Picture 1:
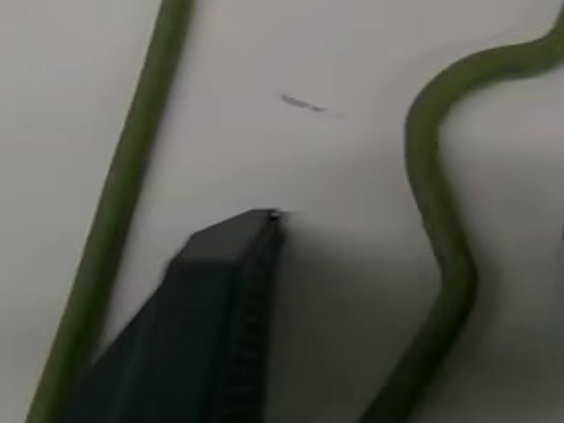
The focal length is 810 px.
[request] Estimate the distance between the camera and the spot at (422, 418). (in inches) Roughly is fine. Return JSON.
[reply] {"estimate_in": 4}
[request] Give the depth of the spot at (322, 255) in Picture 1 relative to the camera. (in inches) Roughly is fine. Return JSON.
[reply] {"estimate_in": 4}
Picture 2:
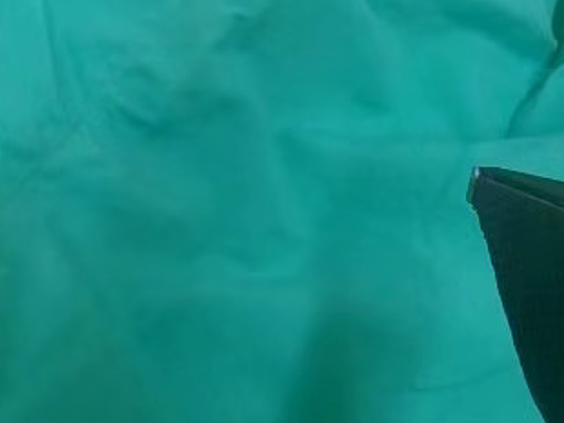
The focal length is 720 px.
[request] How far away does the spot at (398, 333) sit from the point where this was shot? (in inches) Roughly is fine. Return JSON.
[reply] {"estimate_in": 6}
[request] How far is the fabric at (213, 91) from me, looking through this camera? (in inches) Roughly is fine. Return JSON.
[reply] {"estimate_in": 7}
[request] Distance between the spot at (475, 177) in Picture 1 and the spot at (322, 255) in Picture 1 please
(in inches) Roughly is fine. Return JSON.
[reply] {"estimate_in": 1}
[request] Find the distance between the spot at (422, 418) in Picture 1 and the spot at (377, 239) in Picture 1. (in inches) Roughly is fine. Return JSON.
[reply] {"estimate_in": 1}
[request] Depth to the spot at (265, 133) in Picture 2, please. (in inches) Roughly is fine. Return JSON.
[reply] {"estimate_in": 7}
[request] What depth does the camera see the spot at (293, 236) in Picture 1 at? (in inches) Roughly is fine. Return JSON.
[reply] {"estimate_in": 4}
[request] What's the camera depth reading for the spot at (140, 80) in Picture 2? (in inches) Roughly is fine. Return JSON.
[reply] {"estimate_in": 7}
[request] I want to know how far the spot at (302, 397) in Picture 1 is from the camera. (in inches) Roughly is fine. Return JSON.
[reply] {"estimate_in": 4}
